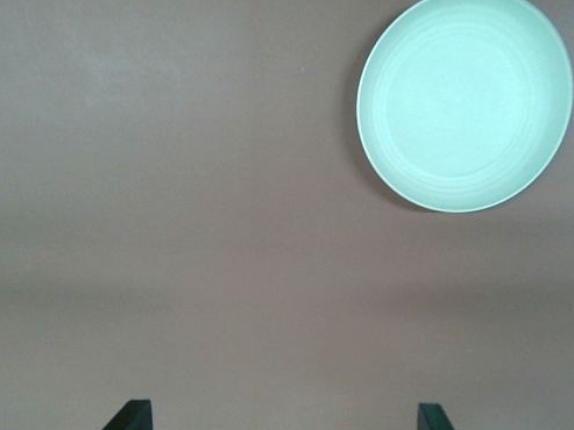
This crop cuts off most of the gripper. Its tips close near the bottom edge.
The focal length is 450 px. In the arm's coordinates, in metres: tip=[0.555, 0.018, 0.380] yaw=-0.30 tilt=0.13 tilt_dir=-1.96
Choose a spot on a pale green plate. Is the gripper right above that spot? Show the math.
Pale green plate: pixel (466, 98)
Where the gripper would land: (309, 223)
Offset right in the image ≈ 0.171 m
Offset up in the image ≈ 0.138 m
Image right, in the arm's axes = (cos(yaw), sin(yaw)) = (cos(-0.30), sin(-0.30)) = (0.955, -0.296)
Image up, in the arm's axes = (-sin(yaw), cos(yaw)) = (0.296, 0.955)
Move = offset right × image right + offset up × image up = 0.171 × (0.955, -0.296) + 0.138 × (0.296, 0.955) = (0.204, 0.081) m
Target = tip + move = (0.555, 0.018) + (0.204, 0.081) = (0.759, 0.099) m
Distance to move = √(0.204² + 0.081²) = 0.219 m
Lined up (within 0.02 m)? 0.219 ≥ 0.02, so no
